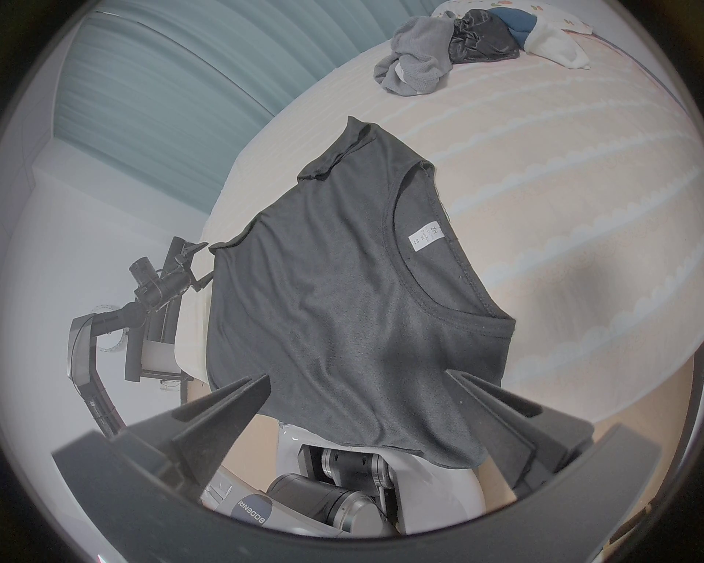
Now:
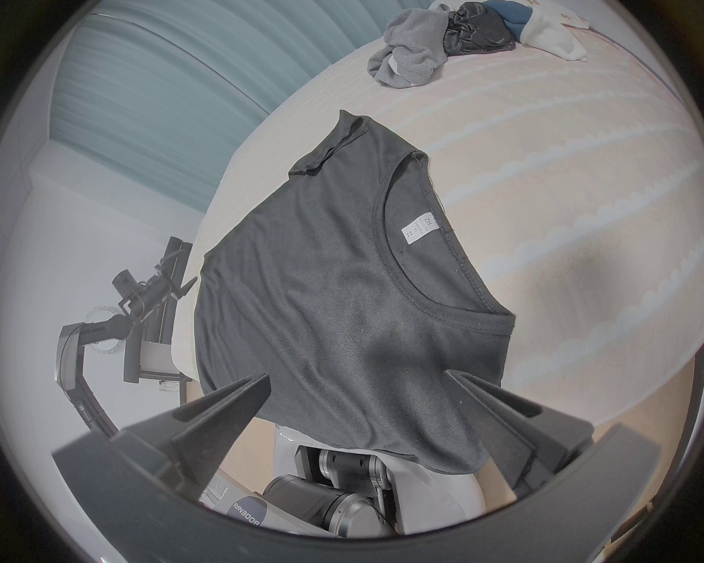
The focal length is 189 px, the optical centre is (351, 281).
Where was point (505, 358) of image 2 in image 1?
[505, 358]
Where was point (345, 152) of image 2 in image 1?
[354, 158]
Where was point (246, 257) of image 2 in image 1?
[255, 259]
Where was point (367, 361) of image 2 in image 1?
[376, 361]
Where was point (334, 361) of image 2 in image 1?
[344, 361]
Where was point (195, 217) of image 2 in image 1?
[199, 218]
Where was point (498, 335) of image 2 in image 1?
[500, 338]
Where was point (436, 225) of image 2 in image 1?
[441, 234]
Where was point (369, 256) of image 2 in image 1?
[378, 261]
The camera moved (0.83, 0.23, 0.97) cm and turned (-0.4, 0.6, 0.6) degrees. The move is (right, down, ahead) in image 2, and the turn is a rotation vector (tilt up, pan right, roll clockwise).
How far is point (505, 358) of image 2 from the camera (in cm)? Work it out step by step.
Same point in image 1: (505, 358)
Lens distortion: too large to triangulate
Estimated depth: about 10.0 cm
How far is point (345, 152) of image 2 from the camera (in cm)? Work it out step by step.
Same point in image 1: (354, 158)
Lens distortion: too large to triangulate
Estimated depth: about 25.1 cm
